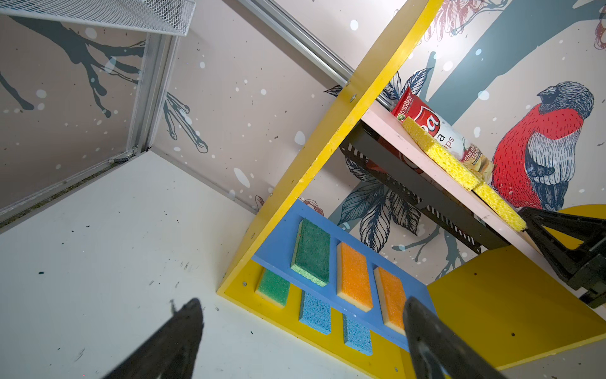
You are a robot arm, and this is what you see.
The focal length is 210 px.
the spot at (248, 356) camera depth = 14.8 inches
range delta the spot at (127, 127) minus the spot at (82, 271) = 7.7 inches
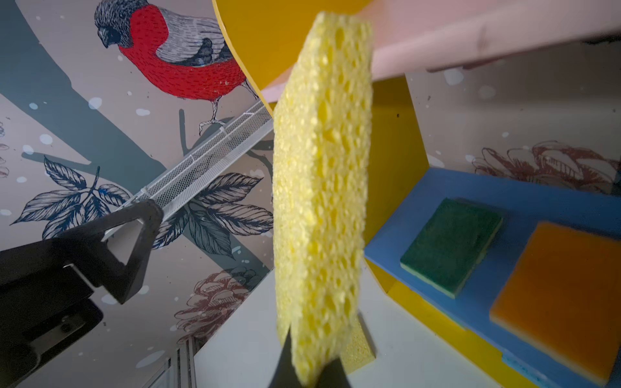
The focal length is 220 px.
the spot at (157, 57) camera depth = 18.5 inches
range delta the spot at (87, 132) minus the spot at (466, 361) = 5.0 inches
